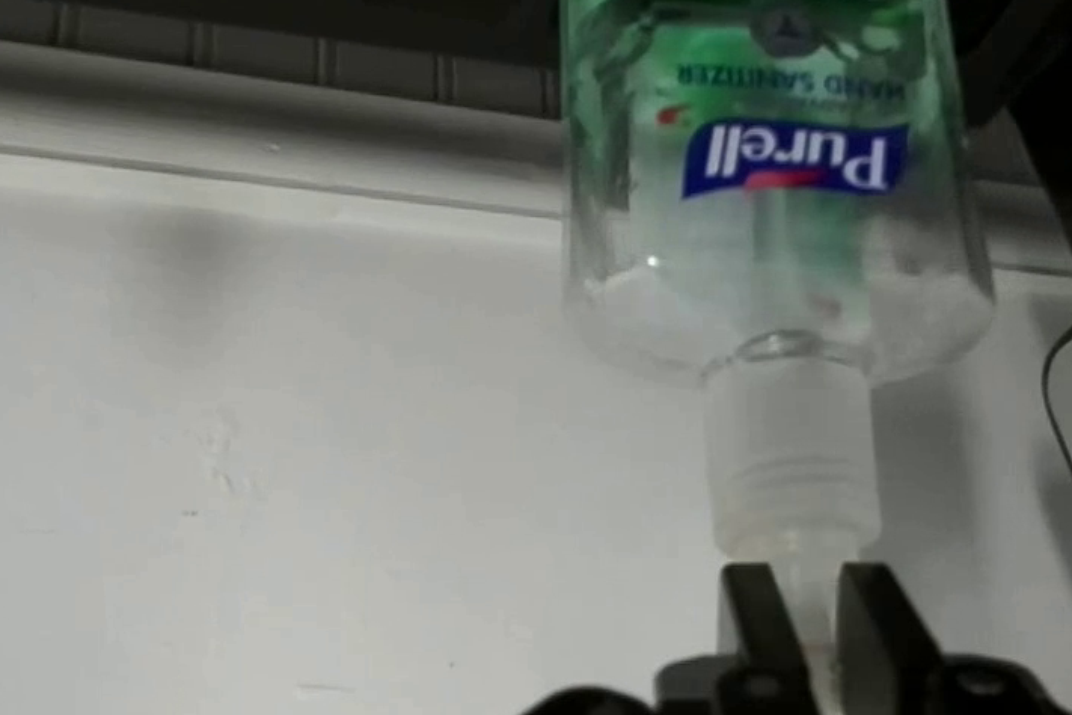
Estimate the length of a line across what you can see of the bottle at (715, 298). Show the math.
True size ≈ 6.5 cm
Edges: (567, 301), (991, 295)
Apparent size = √((991 - 567)² + (301 - 295)²) = 424 px
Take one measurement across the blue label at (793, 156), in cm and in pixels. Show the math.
True size ≈ 3.3 cm
Edges: (687, 159), (905, 154)
Apparent size = √((905 - 687)² + (159 - 154)²) = 218 px
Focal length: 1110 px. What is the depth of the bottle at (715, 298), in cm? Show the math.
Depth = focal length · true size / apparent size = 1110 · 6.5 / 424 = 17.0 cm
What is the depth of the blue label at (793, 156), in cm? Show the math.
Depth = focal length · true size / apparent size = 1110 · 3.3 / 218 = 16.8 cm
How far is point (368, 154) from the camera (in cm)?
39.6
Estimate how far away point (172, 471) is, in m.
0.345
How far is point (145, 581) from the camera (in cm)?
33.0
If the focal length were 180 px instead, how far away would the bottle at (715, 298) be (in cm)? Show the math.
Depth = focal length · true size / apparent size = 180 · 6.5 / 424 = 2.8 cm
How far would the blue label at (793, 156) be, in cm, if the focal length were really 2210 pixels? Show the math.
Depth = focal length · true size / apparent size = 2210 · 3.3 / 218 = 33.5 cm
